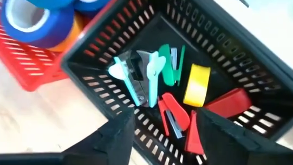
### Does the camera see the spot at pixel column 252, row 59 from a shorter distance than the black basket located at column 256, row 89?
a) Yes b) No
a

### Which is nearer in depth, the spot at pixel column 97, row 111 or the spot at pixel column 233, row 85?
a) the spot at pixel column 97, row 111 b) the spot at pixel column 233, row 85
b

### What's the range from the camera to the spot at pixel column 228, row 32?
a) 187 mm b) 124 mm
b

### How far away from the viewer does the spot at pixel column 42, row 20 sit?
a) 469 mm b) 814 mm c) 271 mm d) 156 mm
d

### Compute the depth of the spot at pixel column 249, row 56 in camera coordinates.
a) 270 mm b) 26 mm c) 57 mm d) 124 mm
d

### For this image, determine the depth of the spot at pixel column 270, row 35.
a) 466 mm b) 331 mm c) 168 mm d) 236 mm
c

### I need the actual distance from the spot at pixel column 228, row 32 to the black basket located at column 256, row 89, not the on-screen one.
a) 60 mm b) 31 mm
a

